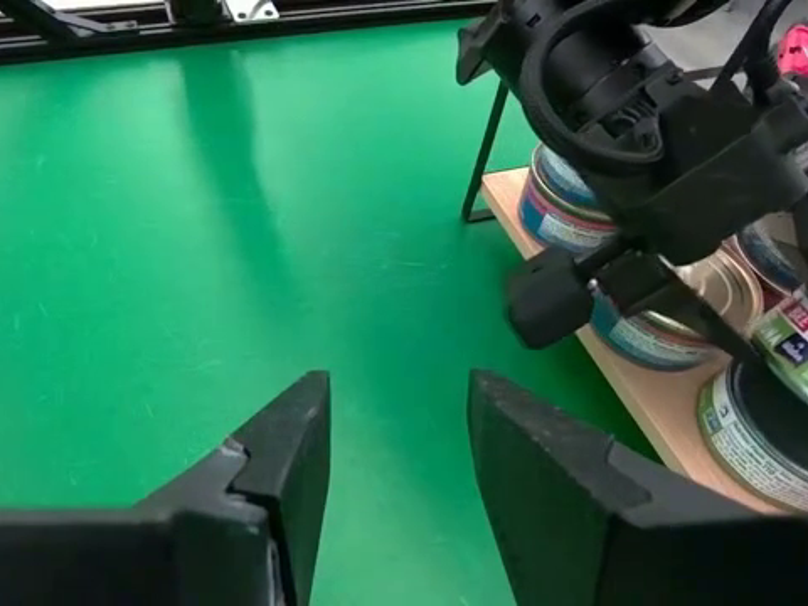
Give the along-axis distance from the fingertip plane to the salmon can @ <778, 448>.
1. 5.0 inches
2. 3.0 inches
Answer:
1
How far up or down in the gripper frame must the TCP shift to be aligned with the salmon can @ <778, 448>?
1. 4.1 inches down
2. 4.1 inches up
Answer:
1
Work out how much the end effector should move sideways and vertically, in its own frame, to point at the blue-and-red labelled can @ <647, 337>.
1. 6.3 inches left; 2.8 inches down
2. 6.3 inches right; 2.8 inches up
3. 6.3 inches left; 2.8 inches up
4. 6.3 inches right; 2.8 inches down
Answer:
4
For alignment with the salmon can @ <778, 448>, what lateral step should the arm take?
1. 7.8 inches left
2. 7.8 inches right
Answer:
2
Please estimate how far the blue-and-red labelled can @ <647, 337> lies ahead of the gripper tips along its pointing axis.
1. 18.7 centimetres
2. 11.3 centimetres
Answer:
1
